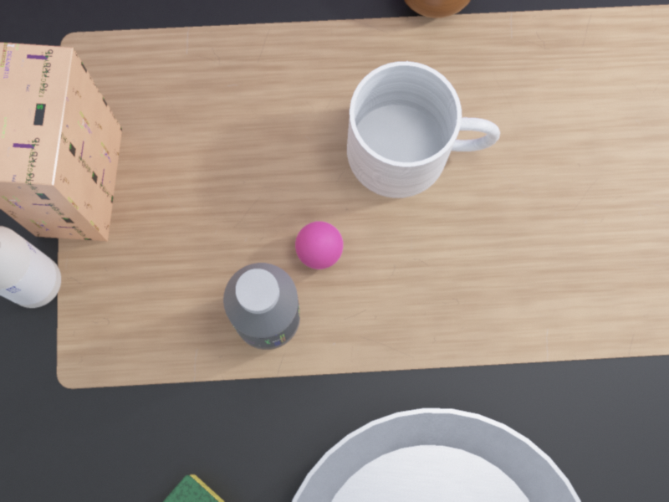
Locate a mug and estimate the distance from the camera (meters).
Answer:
(407, 129), 0.788 meters

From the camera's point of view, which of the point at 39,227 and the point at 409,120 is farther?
the point at 409,120

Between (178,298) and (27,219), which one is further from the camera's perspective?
(178,298)

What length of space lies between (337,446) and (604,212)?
1.005 ft

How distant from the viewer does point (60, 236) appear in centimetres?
75.8

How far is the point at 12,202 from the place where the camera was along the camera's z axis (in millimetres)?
660

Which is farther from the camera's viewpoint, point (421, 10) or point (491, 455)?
point (421, 10)

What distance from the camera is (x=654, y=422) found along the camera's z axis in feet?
2.42

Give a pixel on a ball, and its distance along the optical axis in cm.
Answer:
[319,245], 72.7 cm

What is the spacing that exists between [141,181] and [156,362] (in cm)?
15.6

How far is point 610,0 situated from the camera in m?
0.82

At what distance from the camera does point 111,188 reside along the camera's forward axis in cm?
76.6

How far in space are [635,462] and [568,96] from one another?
31.7 centimetres

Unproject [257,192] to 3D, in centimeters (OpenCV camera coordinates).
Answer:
(-6.6, -5.0, 77.7)

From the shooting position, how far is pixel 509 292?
76.0 centimetres

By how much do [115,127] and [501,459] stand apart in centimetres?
41.9

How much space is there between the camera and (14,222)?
2.524 ft

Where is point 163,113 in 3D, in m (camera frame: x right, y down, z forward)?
(-0.150, -0.120, 0.792)

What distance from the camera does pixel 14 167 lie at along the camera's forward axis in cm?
61.1
